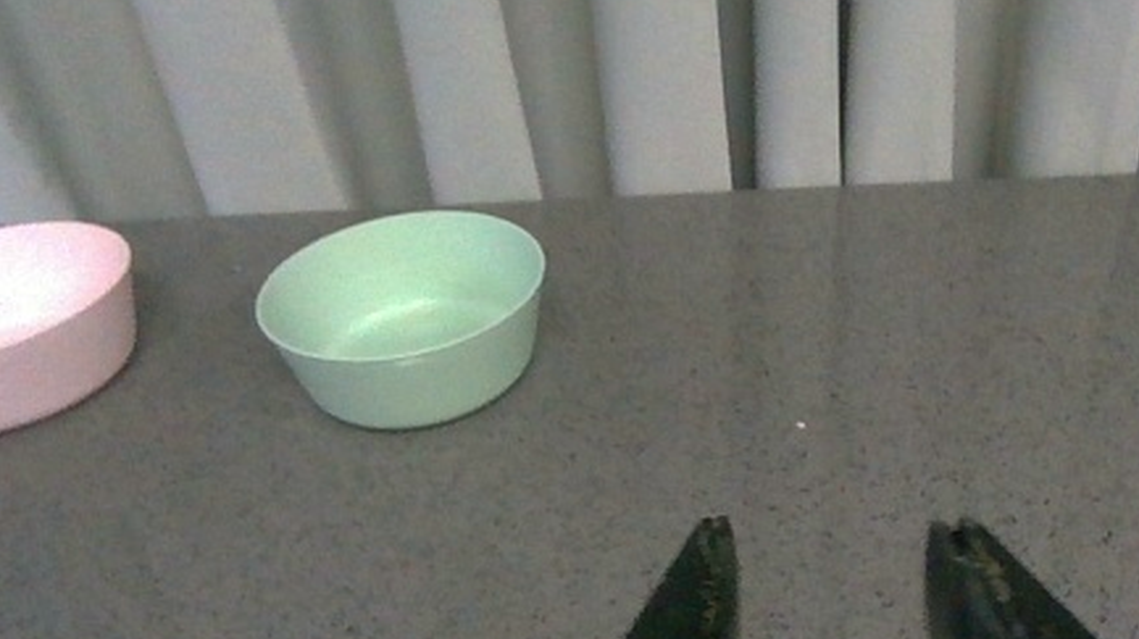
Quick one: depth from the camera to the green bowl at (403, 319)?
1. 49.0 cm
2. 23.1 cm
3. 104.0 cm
1. 49.0 cm

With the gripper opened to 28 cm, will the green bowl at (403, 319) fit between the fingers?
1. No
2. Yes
2. Yes

